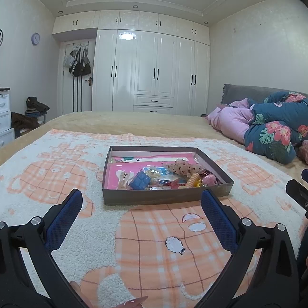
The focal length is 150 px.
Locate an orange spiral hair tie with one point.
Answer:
[192, 180]

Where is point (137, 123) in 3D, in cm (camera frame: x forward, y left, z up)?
(105.0, 11.9, 22.1)

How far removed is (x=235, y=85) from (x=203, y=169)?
2.376 metres

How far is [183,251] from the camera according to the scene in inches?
6.97

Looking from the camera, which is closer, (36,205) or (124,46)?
(36,205)

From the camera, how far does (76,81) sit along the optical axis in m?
2.634

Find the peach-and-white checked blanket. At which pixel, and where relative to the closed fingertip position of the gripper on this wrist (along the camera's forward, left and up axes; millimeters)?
(22, 170), offset (152, 352, -19)

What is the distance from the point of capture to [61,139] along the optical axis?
0.548m

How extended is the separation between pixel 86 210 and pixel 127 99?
2.642 meters

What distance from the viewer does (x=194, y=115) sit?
9.746 feet

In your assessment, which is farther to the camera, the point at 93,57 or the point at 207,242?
the point at 93,57

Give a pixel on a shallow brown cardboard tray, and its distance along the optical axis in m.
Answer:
[165, 198], 0.282 m

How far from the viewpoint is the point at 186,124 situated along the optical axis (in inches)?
50.77

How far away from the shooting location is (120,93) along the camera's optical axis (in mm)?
2513

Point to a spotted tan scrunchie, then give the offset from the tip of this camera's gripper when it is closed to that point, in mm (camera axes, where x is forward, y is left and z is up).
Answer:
(182, 166), offset (229, -84, 0)

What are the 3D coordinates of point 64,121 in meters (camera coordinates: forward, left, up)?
(0.928, 0.666, 0.243)

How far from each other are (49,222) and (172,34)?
130.60 inches

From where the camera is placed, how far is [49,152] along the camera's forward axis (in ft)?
1.371

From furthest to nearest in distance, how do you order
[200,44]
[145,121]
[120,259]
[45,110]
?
[200,44], [45,110], [145,121], [120,259]

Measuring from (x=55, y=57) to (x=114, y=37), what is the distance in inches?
55.84

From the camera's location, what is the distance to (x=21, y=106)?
1.432 meters
